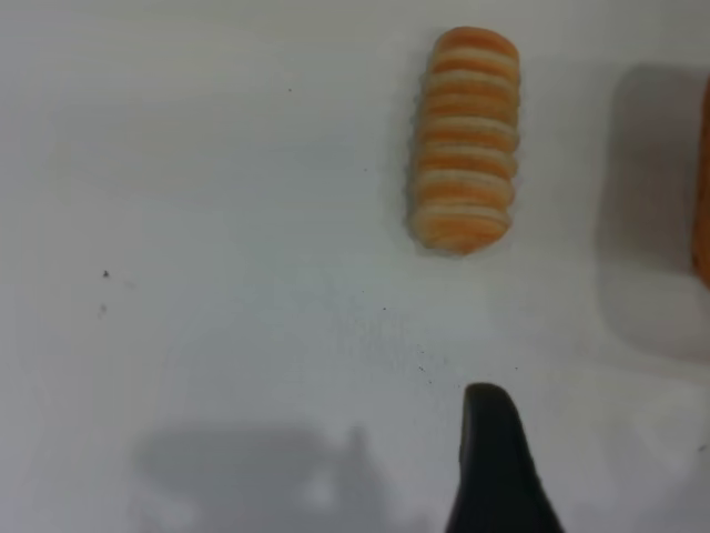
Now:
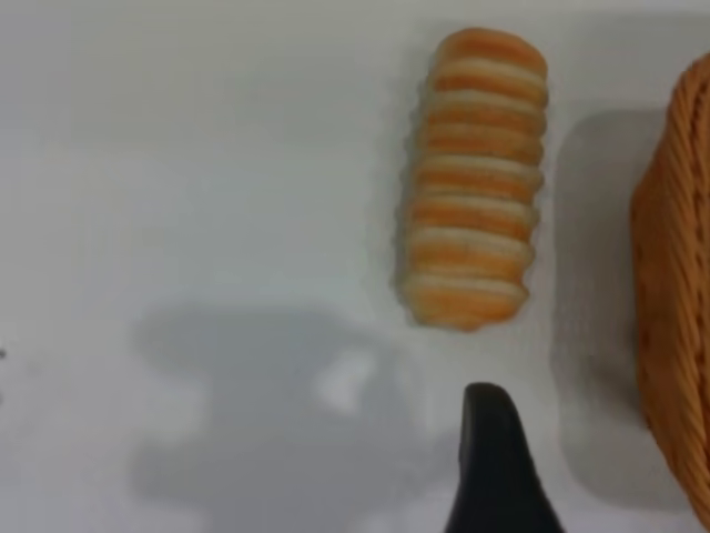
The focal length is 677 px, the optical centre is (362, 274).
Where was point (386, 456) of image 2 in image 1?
[404, 354]
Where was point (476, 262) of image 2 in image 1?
[469, 194]
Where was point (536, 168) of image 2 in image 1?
[514, 128]
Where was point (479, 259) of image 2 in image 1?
[472, 192]
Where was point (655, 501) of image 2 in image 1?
[625, 393]
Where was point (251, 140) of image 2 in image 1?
[290, 115]
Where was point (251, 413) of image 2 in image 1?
[296, 320]
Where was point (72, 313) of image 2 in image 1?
[156, 243]
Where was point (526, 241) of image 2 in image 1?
[508, 180]
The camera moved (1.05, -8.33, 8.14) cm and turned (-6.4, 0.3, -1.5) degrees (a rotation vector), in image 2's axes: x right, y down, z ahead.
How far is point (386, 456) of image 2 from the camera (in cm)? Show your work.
Match in image 1: (404, 354)
Lens distortion: small
Corrected for the turn = (404, 354) rotated by (6.4, -0.3, 1.5) degrees = (399, 279)
Shift in y = 279 - 456 = -177 px
Pixels from centre = 279 - 274 = 5 px
Depth = (focal length × move down - pixels from centre × move ahead) / shift = (677 × (-8.33) - 5 × 8.14) / (-177) = (-5639.41 - 40.7) / (-177) = -5680.11 / (-177) = 32.1 cm
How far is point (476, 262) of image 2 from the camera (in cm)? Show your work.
Match in image 1: (469, 194)
Lens distortion: small
Corrected for the turn = (469, 194) rotated by (6.4, -0.3, 1.5) degrees = (471, 119)
Shift in y = 119 - 262 = -143 px
Pixels from centre = 119 - 274 = -155 px
Depth = (focal length × move down - pixels from centre × move ahead) / shift = (677 × (-8.33) - (-155) × 8.14) / (-143) = (-5639.41 - (-1261.7)) / (-143) = -4377.71 / (-143) = 30.6 cm
